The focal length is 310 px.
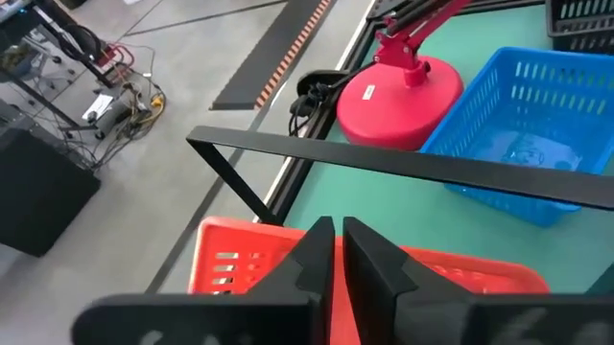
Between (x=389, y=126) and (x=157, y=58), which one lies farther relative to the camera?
(x=157, y=58)

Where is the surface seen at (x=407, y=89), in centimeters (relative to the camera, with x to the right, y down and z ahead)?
(11.0, -9.7, 35.1)

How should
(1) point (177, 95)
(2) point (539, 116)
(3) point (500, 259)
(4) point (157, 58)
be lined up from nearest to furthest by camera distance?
(3) point (500, 259) < (2) point (539, 116) < (1) point (177, 95) < (4) point (157, 58)

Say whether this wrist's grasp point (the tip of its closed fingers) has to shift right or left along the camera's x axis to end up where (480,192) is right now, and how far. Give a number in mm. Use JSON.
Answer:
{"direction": "right", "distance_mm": 131}

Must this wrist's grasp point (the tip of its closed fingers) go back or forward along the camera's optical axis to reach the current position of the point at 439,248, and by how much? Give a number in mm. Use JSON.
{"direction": "forward", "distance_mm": 152}

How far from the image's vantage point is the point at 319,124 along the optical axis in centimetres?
39.0

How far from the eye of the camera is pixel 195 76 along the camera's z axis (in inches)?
106.06

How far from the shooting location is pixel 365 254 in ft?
0.249

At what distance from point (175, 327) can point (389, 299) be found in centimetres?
4.0

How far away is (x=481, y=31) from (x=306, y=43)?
6.847 ft

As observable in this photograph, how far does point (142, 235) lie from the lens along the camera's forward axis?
5.677ft

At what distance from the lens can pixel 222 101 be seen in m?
2.249

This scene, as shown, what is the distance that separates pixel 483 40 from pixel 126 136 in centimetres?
275.3

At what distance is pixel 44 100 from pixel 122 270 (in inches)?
81.94

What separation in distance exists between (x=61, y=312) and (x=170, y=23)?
339.1 centimetres

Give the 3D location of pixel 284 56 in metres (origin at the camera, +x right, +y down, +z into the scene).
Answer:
(-0.186, -0.880, 2.283)

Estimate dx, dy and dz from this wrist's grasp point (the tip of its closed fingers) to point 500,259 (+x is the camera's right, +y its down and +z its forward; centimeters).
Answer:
(13.8, 4.6, 13.0)

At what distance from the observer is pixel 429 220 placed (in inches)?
11.00

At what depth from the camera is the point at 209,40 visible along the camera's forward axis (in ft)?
9.937

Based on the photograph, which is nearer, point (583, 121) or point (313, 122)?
point (583, 121)

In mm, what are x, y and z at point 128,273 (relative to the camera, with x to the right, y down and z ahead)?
(-944, 510, 1600)

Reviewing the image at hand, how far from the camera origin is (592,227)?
0.750 ft

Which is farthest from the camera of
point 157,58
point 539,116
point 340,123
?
point 157,58

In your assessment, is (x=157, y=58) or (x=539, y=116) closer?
(x=539, y=116)

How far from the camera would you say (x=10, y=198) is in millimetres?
1787

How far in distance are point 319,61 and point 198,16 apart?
2.248m

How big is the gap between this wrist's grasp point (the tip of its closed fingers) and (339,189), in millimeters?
229
